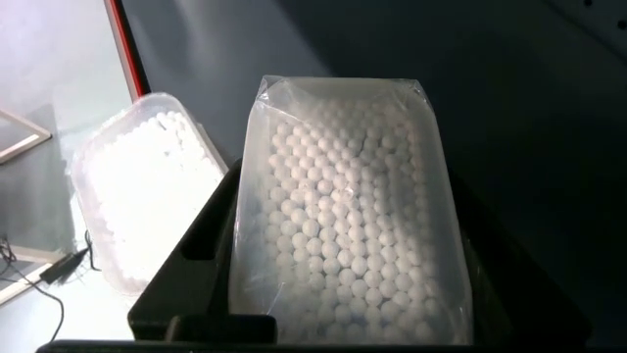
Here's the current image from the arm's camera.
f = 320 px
the depth at the spot at (179, 60), in centimeters? Tell me briefly.
It's about 28.4 cm away.
the depth at the spot at (522, 48), in centimeters? Tell me briefly.
It's about 22.0 cm away.
the depth at the spot at (542, 99), in centimeters? Tell me briefly.
It's about 20.2 cm away.
the depth at the spot at (364, 69), in centimeters? Tell me briefly.
It's about 24.2 cm away.
the depth at the spot at (264, 139), in centimeters? Tell me briefly.
It's about 9.8 cm away.
